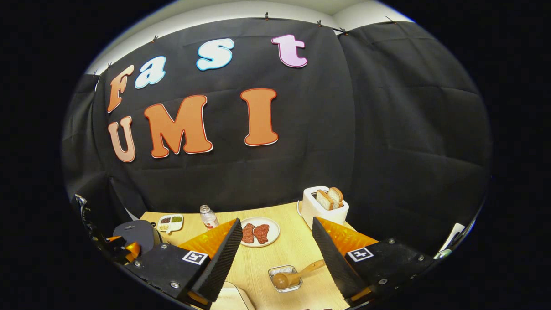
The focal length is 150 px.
Which is the far one, the toaster at column 323, row 207 or pixel column 231, row 152?
Options: pixel column 231, row 152 | the toaster at column 323, row 207
Answer: pixel column 231, row 152
Please report the distance between the lens and the plate at column 273, row 232.
Options: 10 inches | 20 inches
Answer: 20 inches
between the bottle at column 207, row 217 and pixel column 198, row 152 which is further from camera
Options: the bottle at column 207, row 217 | pixel column 198, row 152
Answer: pixel column 198, row 152
Please verify whether the lens is less than 30 inches from the bare worktop at column 296, row 243.
Options: No | Yes
Answer: Yes
Estimate the camera's range to pixel column 387, row 218.
Options: 10 inches | 22 inches
Answer: 22 inches
Let me know the depth of pixel column 344, row 76.
Options: 27 inches | 55 inches
Answer: 27 inches
